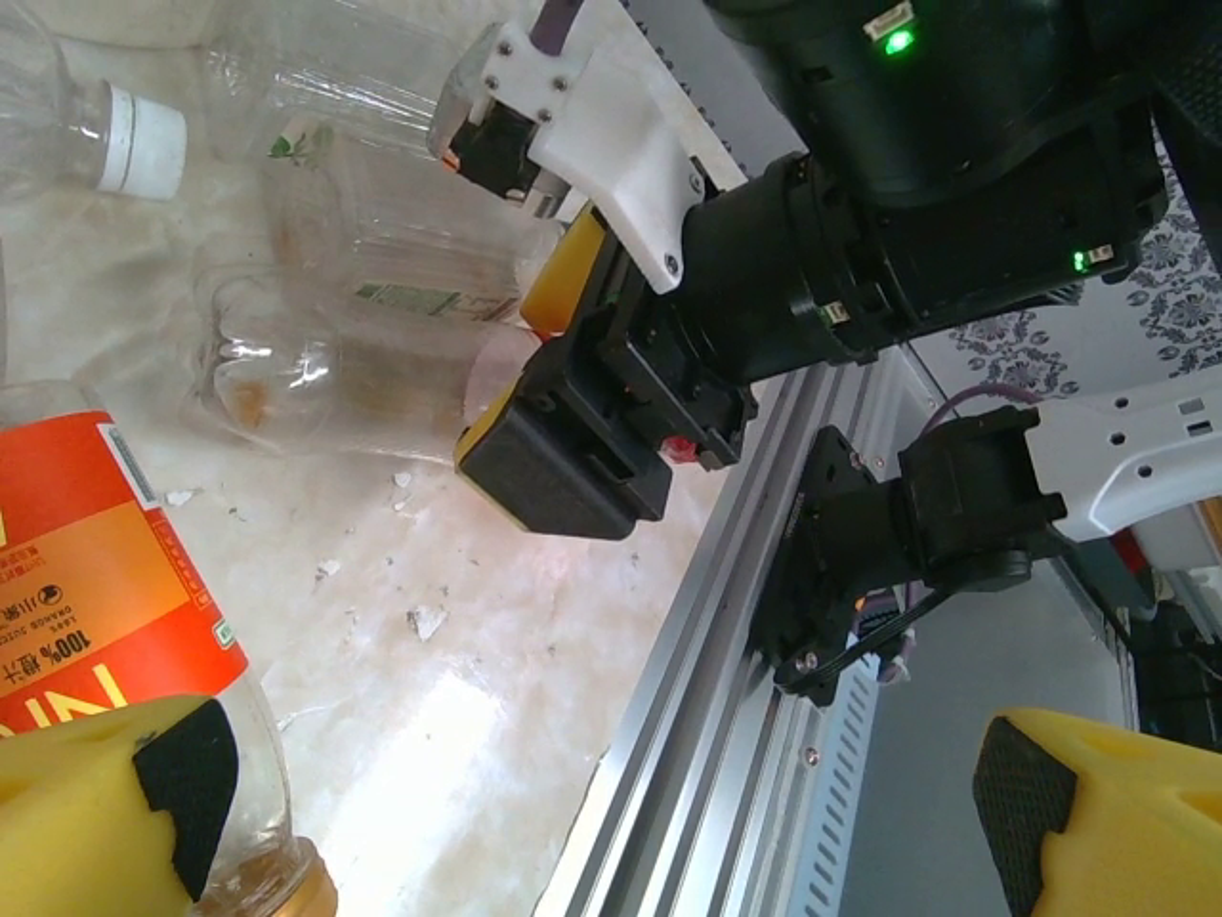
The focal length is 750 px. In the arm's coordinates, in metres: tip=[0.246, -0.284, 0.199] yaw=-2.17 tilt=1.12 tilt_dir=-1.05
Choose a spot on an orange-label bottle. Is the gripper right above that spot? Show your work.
Orange-label bottle: pixel (115, 574)
Spot straight below the gripper: (180, 803)
Offset right in the picture ≈ -0.042 m
Offset up in the picture ≈ 0.044 m
Picture right, in the arm's axes = (cos(yaw), sin(yaw)) = (cos(-2.17), sin(-2.17)) = (-0.564, -0.826)
Picture up, in the arm's axes = (-sin(yaw), cos(yaw)) = (0.826, -0.564)
Move = offset right * picture right + offset up * picture up = -0.042 * (-0.564, -0.826) + 0.044 * (0.826, -0.564) = (0.060, 0.010) m
Goal = tip + move = (0.246, -0.284) + (0.060, 0.010) = (0.306, -0.274) m
Length of the move = sqrt(0.060^2 + 0.010^2) = 0.061 m
Lined up (within 0.02 m)? 0.061 >= 0.02, so no
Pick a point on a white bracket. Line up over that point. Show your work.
White bracket: pixel (611, 134)
Spot straight below the gripper: (180, 803)
Offset right in the picture ≈ 0.018 m
Offset up in the picture ≈ 0.146 m
Picture right, in the arm's axes = (cos(yaw), sin(yaw)) = (cos(-2.17), sin(-2.17)) = (-0.564, -0.826)
Picture up, in the arm's axes = (-sin(yaw), cos(yaw)) = (0.826, -0.564)
Move = offset right * picture right + offset up * picture up = 0.018 * (-0.564, -0.826) + 0.146 * (0.826, -0.564) = (0.110, -0.097) m
Goal = tip + move = (0.246, -0.284) + (0.110, -0.097) = (0.356, -0.381) m
Length of the move = sqrt(0.110^2 + (-0.097)^2) = 0.147 m
Lined up already (within 0.02 m)? 0.147 >= 0.02, so no
